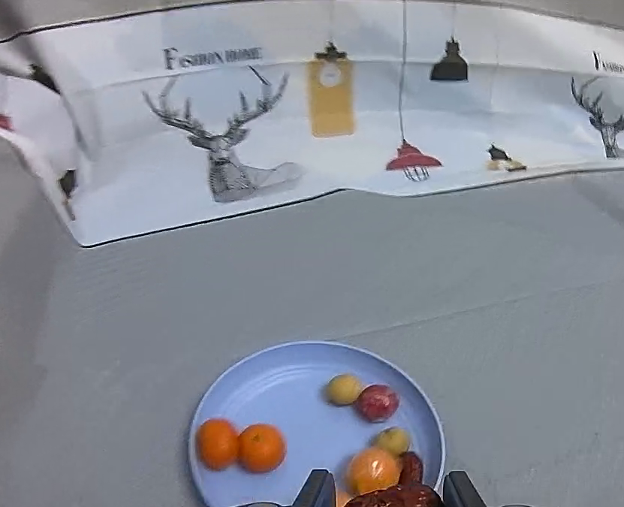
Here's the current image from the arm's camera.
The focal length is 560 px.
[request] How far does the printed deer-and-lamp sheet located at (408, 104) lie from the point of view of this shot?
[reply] Roughly 75.9 centimetres from the viewpoint.
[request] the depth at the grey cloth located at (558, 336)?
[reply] Depth: 52.3 centimetres.
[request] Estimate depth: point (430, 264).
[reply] Estimated at 60.0 centimetres.
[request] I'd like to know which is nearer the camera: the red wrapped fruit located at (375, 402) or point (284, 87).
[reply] The red wrapped fruit located at (375, 402), it seems.
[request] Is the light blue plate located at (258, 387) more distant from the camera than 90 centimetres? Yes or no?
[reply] no
